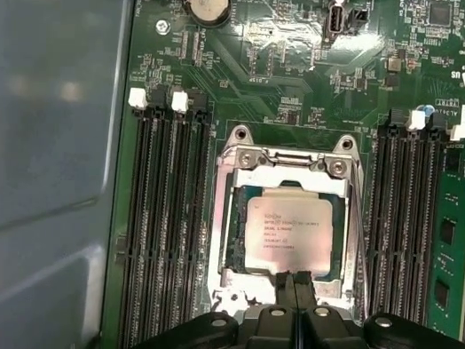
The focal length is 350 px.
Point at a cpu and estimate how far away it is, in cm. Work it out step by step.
Position in the image: (284, 231)
Endpoints: (245, 227), (333, 234)
Size in the image = sqrt((333 - 245)**2 + (234 - 227)**2) = 88 px
Actual size ~ 4.4 cm
Depth = focal length * actual size / size in the image = 350 * 4.4 / 88 = 17.5 cm
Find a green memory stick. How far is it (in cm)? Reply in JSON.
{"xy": [451, 235], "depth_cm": 16.4}
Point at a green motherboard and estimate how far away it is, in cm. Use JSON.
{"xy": [291, 41], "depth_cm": 18.6}
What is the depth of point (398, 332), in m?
0.099
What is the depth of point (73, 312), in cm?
16.5
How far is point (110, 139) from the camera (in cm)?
17.6
